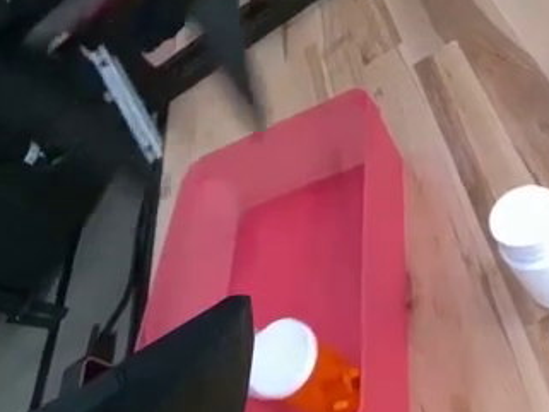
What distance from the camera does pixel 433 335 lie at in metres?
0.333

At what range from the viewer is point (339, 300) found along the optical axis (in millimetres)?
397

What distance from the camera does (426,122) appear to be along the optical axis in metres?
0.444

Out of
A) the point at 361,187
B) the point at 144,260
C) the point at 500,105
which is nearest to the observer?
the point at 500,105

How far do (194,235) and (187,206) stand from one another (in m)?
0.026

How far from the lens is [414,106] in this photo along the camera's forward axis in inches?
18.25

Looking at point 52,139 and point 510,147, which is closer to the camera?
point 52,139

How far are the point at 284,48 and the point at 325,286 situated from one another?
353 millimetres

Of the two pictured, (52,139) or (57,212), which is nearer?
(52,139)

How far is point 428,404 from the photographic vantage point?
31.1 cm

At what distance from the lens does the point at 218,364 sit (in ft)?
0.281

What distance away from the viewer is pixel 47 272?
2.679 meters

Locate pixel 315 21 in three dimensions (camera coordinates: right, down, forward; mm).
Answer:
(50, -216, 657)

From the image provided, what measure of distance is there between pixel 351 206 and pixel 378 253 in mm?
112

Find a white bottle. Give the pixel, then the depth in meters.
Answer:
(541, 243), 0.248 meters

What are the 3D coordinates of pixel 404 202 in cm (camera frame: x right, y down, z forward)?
(9.8, -0.3, 40.9)

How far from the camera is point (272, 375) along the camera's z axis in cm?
30.9

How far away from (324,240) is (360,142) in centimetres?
8.3
